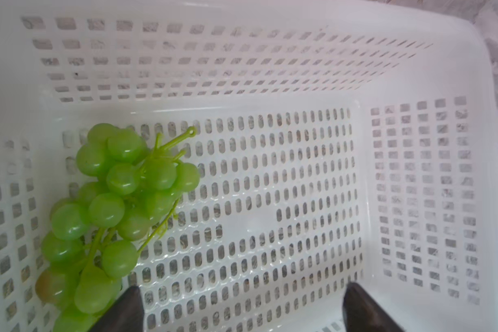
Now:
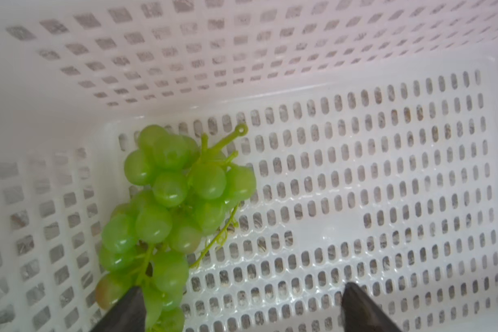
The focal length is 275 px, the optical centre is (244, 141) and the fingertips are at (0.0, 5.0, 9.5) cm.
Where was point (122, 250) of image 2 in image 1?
[74, 237]
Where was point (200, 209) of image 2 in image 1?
[150, 198]
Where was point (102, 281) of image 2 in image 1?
[43, 274]
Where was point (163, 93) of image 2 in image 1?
[107, 95]
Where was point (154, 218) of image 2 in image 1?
[109, 204]
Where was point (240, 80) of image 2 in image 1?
[175, 93]
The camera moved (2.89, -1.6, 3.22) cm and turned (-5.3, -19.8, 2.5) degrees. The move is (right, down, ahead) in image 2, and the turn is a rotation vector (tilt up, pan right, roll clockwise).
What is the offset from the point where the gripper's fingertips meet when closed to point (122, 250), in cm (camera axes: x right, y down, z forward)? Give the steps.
In image 1: (74, 237)
Lens distortion: small
With the camera's turn undone = (74, 237) rotated by (5.3, 19.8, -2.5) degrees = (191, 203)
Shift in x = 191 − 122 = 69 px
Pixels from centre = 191 − 244 = -53 px
Depth = (focal length × move right − pixels from centre × move ahead) / shift = (275 × 2.89 − (-53) × 3.22) / 69 = (794.75 − (-170.66)) / 69 = 965.41 / 69 = 14.0 cm
Right of the camera ≈ -6.2 cm
Down from the camera ≈ 5.2 cm
Offset = (right, down, depth) − fingertips = (-6.2, 5.2, 14.0) − (0.0, 5.0, 9.5) = (-6.2, 0.2, 4.5) cm
Would closing now pinch that exact spot? no
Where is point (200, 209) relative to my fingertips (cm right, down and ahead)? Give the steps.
In image 1: (150, 198)
Lens distortion: small
With the camera's turn undone = (150, 198) rotated by (5.3, 19.8, -2.5) degrees = (251, 171)
Shift in x = 251 − 200 = 51 px
Pixels from centre = 251 − 244 = 7 px
Depth = (focal length × move right − pixels from centre × move ahead) / shift = (275 × 2.89 − 7 × 3.22) / 51 = (794.75 − 22.54) / 51 = 772.21 / 51 = 15.1 cm
Right of the camera ≈ -2.4 cm
Down from the camera ≈ 3.5 cm
Offset = (right, down, depth) − fingertips = (-2.4, 3.5, 15.1) − (0.0, 5.0, 9.5) = (-2.4, -1.5, 5.6) cm
Would closing now pinch that exact spot? no
